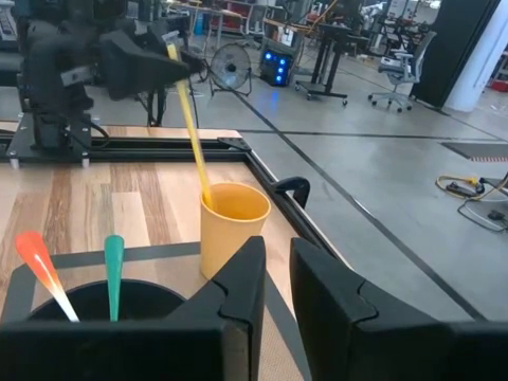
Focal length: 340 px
### Give the up/down error between the gripper's forward axis and the long thin yellow utensil at (182, 86), measured in the wrist camera view. [cm] No need to be exact. Tell me briefly.
Approximately 4 centimeters up.

### Determine whether the yellow cup at (231, 222) is within 10 centimeters of the end-effector fingertips. Yes or no?
No.

### Does the end effector need a leftward or rightward shift to align with the green-handled utensil at (113, 245)? Tell me briefly.
Left for the green-handled utensil at (113, 245).

### What's the distance from my viewpoint to the long thin yellow utensil at (182, 86), in cm? No need to be exact. Tell me briefly.
Roughly 33 centimeters from the viewpoint.

### does the gripper need to shift right to line up with the long thin yellow utensil at (182, 86)
Yes or no?
No.

